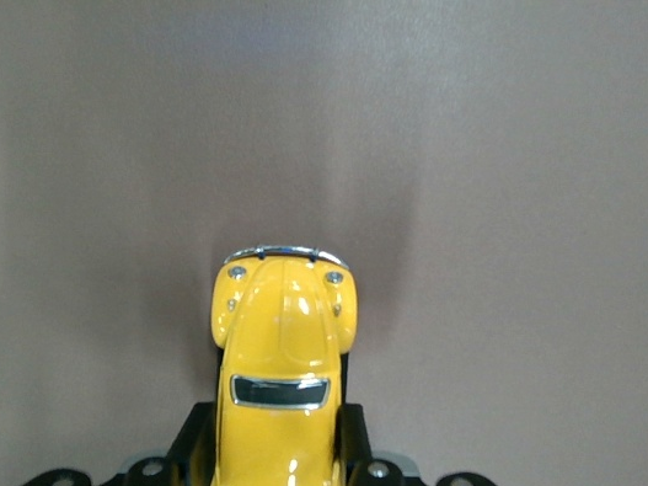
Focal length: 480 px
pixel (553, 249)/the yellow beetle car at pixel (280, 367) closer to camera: The yellow beetle car at pixel (280, 367).
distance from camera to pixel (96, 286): 15.8 cm.
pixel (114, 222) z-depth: 15.7 cm.
